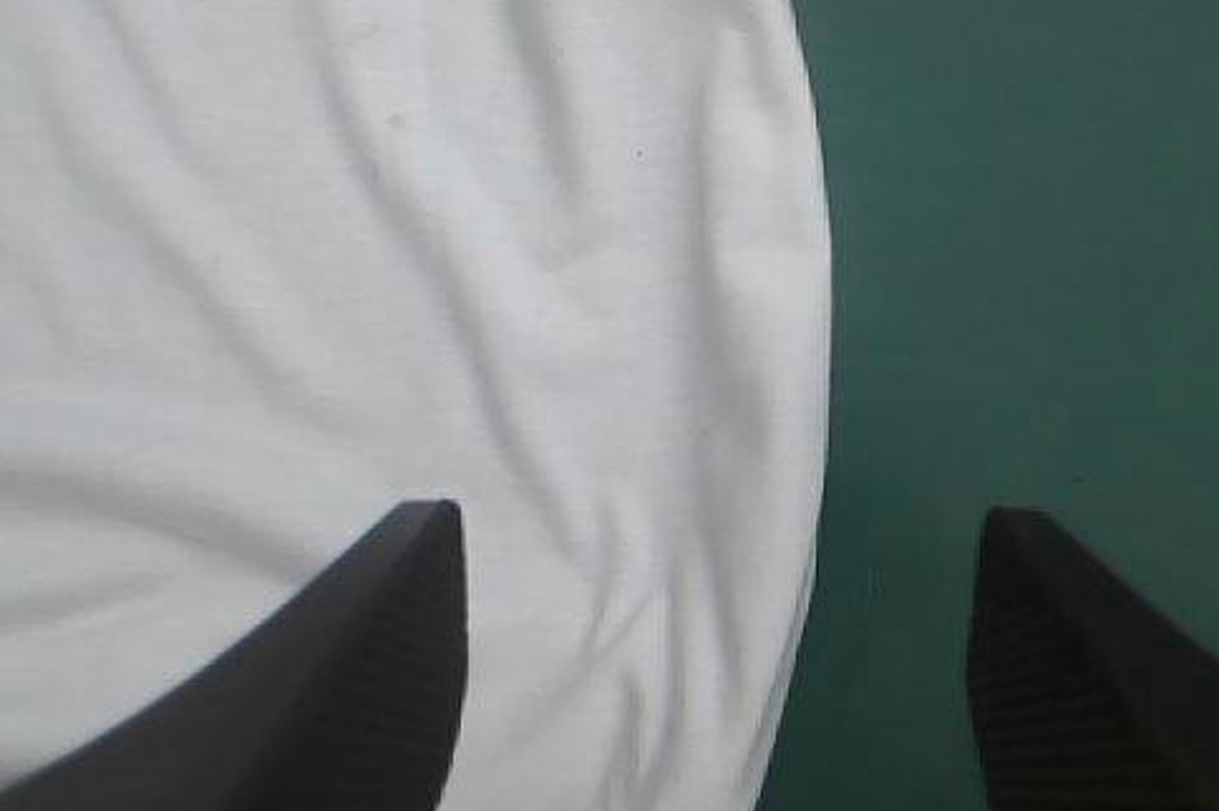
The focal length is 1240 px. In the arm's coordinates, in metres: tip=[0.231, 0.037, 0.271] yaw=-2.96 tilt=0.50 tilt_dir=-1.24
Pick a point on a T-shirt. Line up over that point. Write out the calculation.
T-shirt: pixel (363, 147)
Spot straight below the gripper: (760, 498)
Gap right in the image ≈ -0.103 m
Gap up in the image ≈ 0.086 m
Image right, in the arm's axes = (cos(yaw), sin(yaw)) = (cos(-2.96), sin(-2.96)) = (-0.984, -0.181)
Image up, in the arm's axes = (-sin(yaw), cos(yaw)) = (0.181, -0.984)
Move = gap right × image right + gap up × image up = -0.103 × (-0.984, -0.181) + 0.086 × (0.181, -0.984) = (0.117, -0.066) m
New position = tip + move = (0.231, 0.037) + (0.117, -0.066) = (0.348, -0.029) m
Length of the move = √(0.117² + (-0.066)²) = 0.134 m
Already lined up (within 0.02 m)? 0.134 ≥ 0.02, so no
